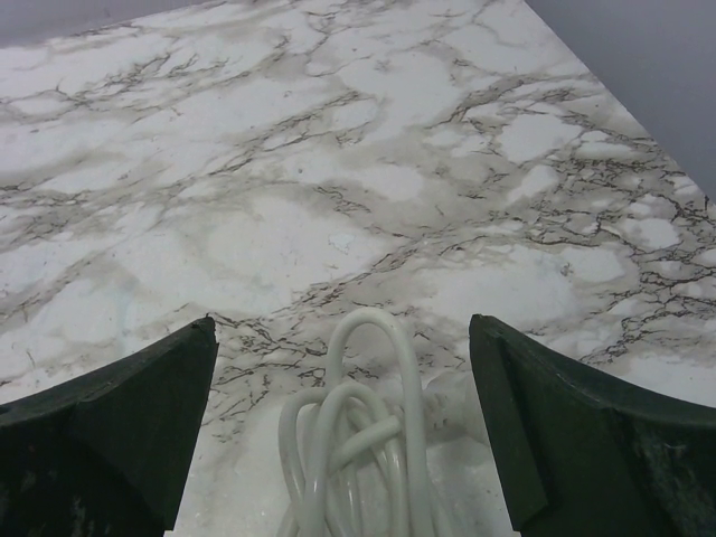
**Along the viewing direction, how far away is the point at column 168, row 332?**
23.4 cm

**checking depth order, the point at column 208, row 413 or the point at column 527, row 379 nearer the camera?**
the point at column 527, row 379

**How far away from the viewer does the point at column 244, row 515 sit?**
18.5 cm

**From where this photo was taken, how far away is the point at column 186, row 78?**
35.8 cm

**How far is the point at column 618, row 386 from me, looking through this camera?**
8.5 cm

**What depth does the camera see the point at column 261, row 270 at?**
25.1 cm

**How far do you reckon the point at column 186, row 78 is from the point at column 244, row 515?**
32.8 cm

